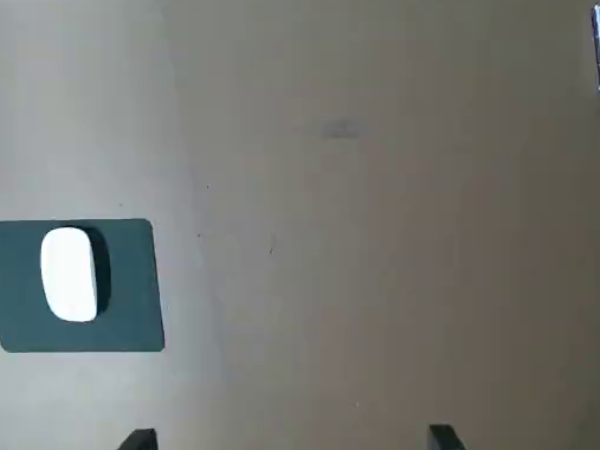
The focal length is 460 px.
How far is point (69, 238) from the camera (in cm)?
52.0
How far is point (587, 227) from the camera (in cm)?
51.1
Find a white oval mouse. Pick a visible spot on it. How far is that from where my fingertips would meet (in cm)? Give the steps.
Where the fingertips would meet: pixel (297, 430), depth ≈ 15.6 cm
White oval mouse: pixel (66, 258), depth ≈ 52.3 cm
Forward = object depth − fingertip depth = 52.3 − 15.6 = 36.7 cm
Right of the fingertips ≈ -28.5 cm
Down from the fingertips ≈ -6.7 cm
Straight-line distance = √(forward² + right² + down²) = √(36.7² + (-28.5)² + (-6.7)²) = 46.9 cm
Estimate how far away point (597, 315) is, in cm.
53.2
